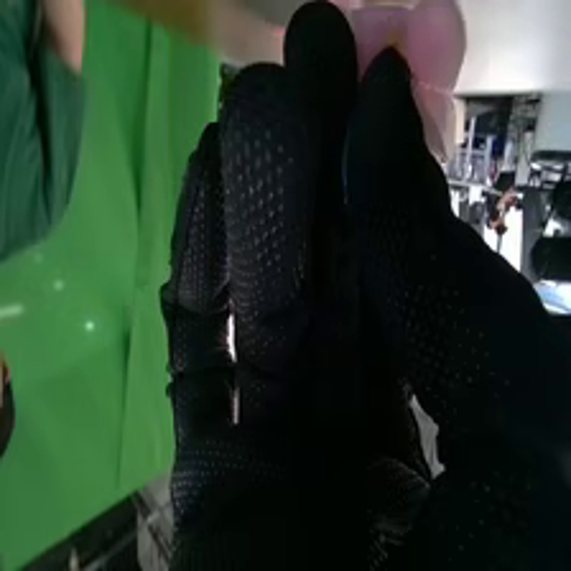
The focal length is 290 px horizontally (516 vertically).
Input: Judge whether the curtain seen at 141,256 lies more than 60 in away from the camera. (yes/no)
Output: no
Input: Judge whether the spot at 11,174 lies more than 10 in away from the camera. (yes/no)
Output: yes
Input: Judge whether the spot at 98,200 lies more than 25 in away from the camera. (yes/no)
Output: yes
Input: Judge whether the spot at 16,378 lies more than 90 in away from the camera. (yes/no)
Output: no
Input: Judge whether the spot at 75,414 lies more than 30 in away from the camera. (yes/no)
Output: yes
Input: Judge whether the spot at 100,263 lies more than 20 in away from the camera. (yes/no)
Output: yes
